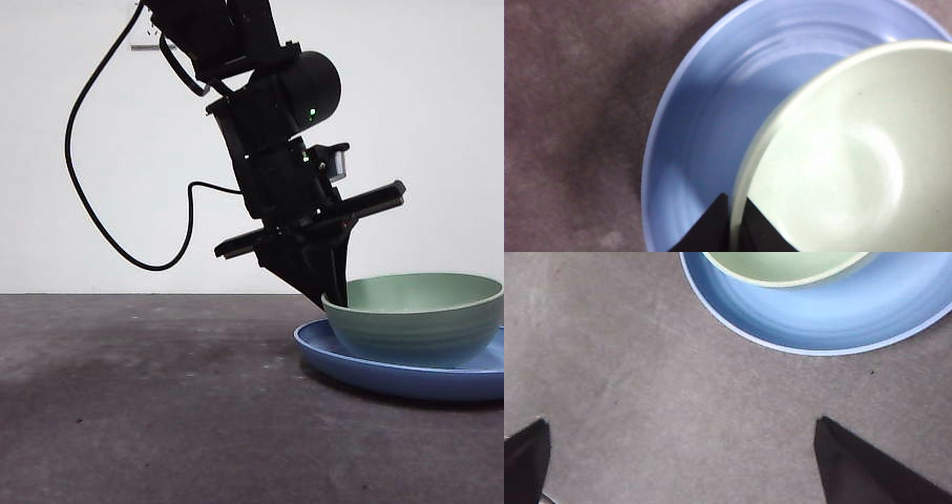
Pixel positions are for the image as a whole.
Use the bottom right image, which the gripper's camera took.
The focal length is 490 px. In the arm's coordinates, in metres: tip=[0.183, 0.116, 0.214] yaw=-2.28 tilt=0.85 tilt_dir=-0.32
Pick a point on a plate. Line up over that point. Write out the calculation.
Plate: pixel (911, 287)
Where the gripper would land: (810, 486)
Gap right in the image: about 0.072 m
Gap up in the image: about 0.114 m
Image right, in the arm's axes = (cos(yaw), sin(yaw)) = (cos(-2.28), sin(-2.28)) = (-0.651, -0.759)
Image up, in the arm's axes = (-sin(yaw), cos(yaw)) = (0.759, -0.651)
Move = gap right * image right + gap up * image up = 0.072 * (-0.651, -0.759) + 0.114 * (0.759, -0.651) = (0.040, -0.129) m
New position = tip + move = (0.183, 0.116) + (0.040, -0.129) = (0.223, -0.013) m
Distance to move = sqrt(0.040^2 + (-0.129)^2) = 0.135 m
Lined up before moving (within 0.02 m)? 0.135 >= 0.02, so no
